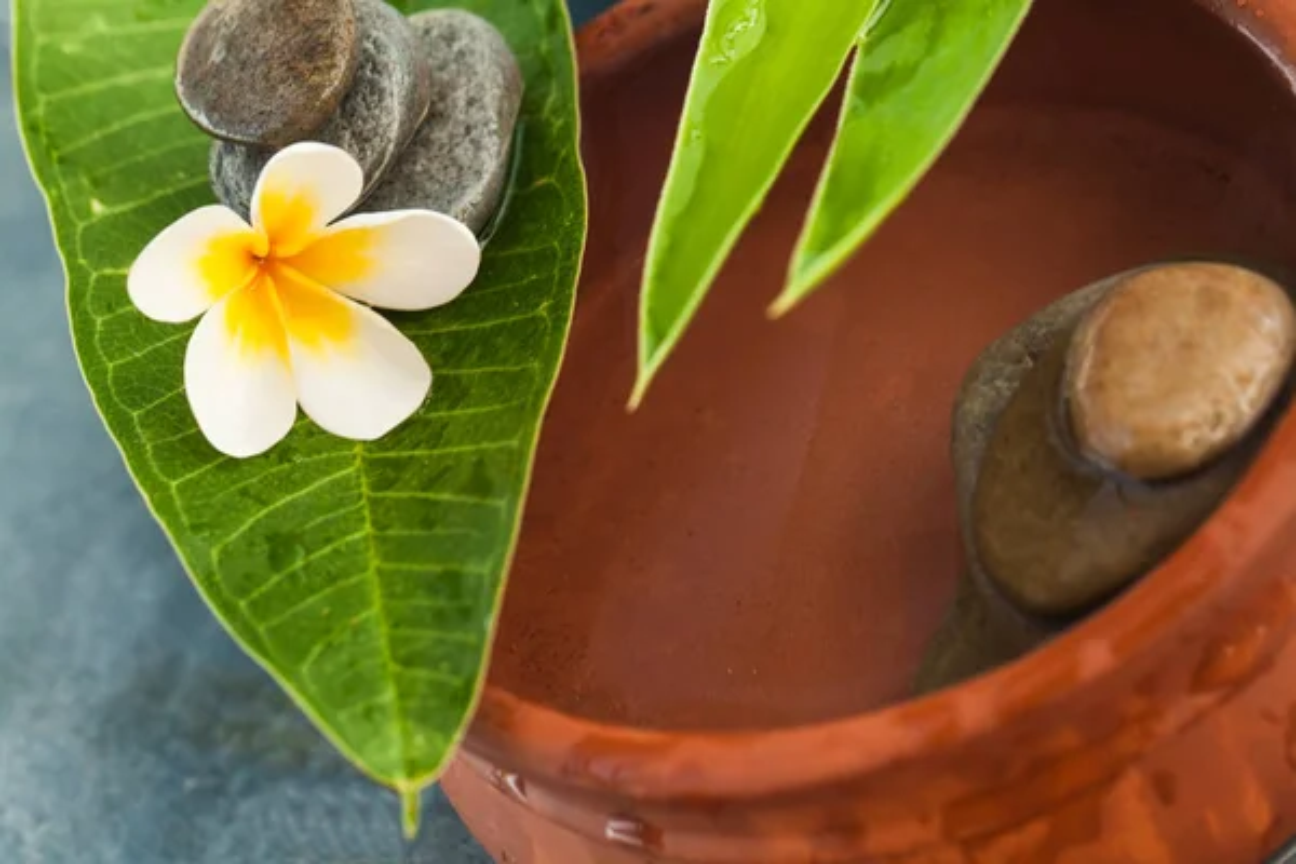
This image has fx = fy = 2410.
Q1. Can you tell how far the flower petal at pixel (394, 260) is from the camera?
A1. 518 millimetres

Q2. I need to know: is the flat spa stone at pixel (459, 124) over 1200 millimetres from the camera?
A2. no

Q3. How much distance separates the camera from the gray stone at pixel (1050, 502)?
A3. 460 millimetres

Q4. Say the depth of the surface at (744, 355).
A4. 586 millimetres

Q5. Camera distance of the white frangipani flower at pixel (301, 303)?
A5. 526 millimetres

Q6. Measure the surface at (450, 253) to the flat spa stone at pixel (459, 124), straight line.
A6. 42 millimetres

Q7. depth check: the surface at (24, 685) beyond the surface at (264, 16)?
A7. yes

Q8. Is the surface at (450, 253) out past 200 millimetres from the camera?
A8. yes

